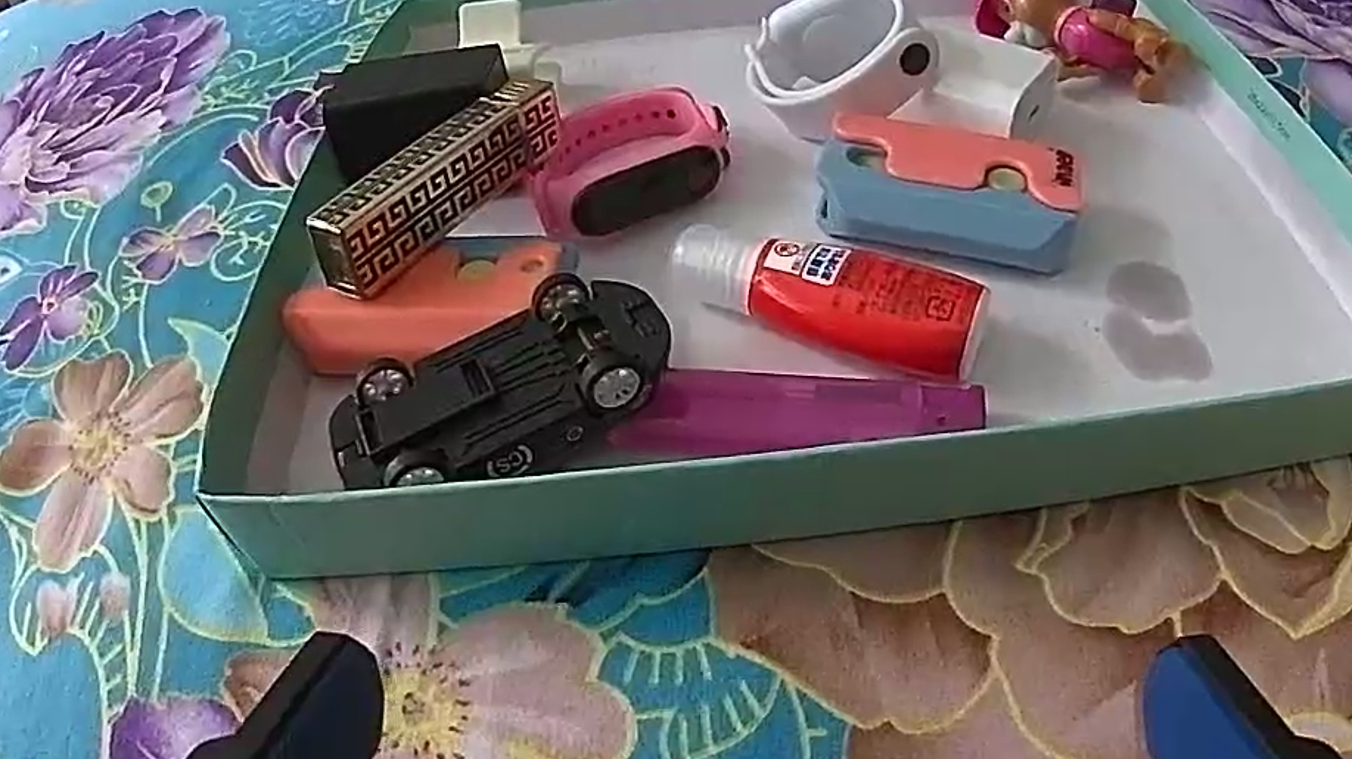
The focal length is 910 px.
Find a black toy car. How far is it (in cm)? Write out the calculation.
Position in the image: (504, 380)
Endpoints: (341, 478), (663, 315)
Span in the image = √((663 - 341)² + (478 - 315)²) = 361 px
Actual span ≈ 7.5 cm
Depth = focal length · actual span / span in the image = 910 · 7.5 / 361 = 18.9 cm
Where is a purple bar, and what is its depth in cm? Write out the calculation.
Position in the image: (807, 410)
Endpoints: (641, 414), (984, 402)
Span in the image = √((984 - 641)² + (414 - 402)²) = 343 px
Actual span ≈ 7.3 cm
Depth = focal length · actual span / span in the image = 910 · 7.3 / 343 = 19.4 cm
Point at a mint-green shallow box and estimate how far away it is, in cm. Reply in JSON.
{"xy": [836, 506], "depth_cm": 17.2}
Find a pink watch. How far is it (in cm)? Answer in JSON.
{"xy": [630, 167], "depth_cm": 23.2}
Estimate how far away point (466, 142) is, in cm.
21.2
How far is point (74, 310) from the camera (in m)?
0.236
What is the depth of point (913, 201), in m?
0.221
